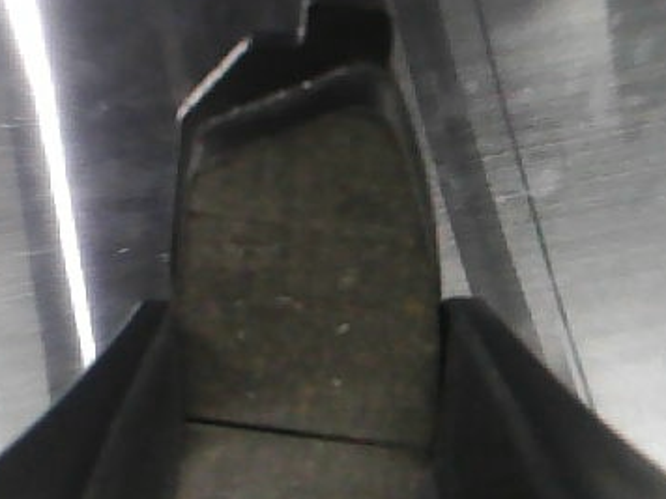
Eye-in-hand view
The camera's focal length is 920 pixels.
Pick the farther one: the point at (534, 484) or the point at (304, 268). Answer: the point at (304, 268)
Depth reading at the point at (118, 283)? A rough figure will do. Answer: 0.24 meters
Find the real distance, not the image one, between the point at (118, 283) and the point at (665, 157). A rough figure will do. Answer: 0.15 meters
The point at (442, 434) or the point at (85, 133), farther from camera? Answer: the point at (85, 133)
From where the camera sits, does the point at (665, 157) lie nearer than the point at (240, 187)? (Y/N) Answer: N
